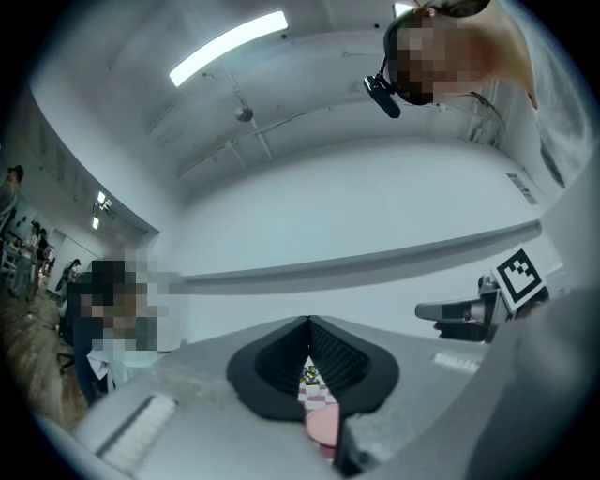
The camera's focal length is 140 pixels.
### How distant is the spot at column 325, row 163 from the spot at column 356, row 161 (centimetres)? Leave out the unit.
32.3

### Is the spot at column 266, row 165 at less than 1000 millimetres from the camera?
no

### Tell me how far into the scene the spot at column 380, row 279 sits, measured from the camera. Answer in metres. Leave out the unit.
0.837

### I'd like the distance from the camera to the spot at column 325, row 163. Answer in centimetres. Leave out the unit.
138.0

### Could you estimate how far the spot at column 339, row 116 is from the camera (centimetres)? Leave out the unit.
129.8

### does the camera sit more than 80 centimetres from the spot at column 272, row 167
yes

